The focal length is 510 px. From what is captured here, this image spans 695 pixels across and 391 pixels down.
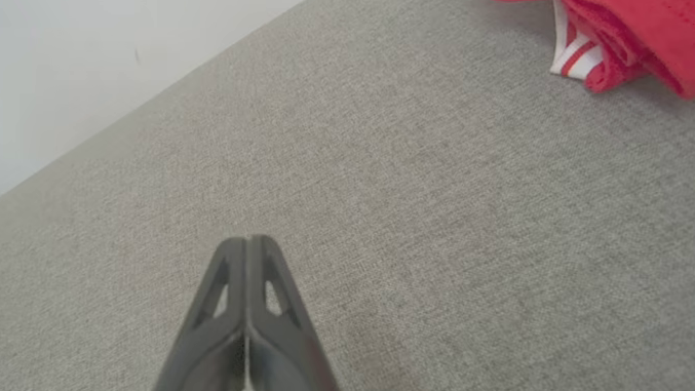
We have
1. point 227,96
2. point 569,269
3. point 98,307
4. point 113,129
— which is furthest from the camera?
point 113,129

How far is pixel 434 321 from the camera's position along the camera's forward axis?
0.17 m

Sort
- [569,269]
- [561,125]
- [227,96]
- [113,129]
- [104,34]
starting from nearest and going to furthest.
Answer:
[569,269]
[561,125]
[227,96]
[113,129]
[104,34]

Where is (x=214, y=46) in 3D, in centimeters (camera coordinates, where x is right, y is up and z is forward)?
(-15.5, 17.4, 58.8)

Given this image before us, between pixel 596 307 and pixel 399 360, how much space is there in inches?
2.29

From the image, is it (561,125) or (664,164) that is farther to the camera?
(561,125)

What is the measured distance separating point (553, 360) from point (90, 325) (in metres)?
0.20

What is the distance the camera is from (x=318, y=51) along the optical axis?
32.1cm

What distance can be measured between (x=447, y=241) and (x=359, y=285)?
34 mm

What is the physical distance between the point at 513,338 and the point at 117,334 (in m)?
0.16

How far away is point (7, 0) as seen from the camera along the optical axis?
502 millimetres

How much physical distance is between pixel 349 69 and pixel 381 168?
8.8 cm

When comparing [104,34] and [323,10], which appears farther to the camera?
[104,34]

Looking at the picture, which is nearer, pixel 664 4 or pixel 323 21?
pixel 664 4

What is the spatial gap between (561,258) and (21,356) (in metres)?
0.25

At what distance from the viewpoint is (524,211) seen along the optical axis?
18.1 cm

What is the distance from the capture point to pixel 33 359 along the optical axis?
22.3 centimetres

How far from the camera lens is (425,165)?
21.0 cm

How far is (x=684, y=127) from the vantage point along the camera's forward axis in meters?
0.18

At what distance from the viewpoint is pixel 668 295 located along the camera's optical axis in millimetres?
148

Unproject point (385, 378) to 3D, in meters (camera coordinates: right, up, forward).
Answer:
(0.012, -0.058, 0.159)

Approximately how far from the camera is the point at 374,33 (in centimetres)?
30.2

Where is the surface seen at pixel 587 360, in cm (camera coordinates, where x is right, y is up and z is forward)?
(6.5, -4.5, 14.4)
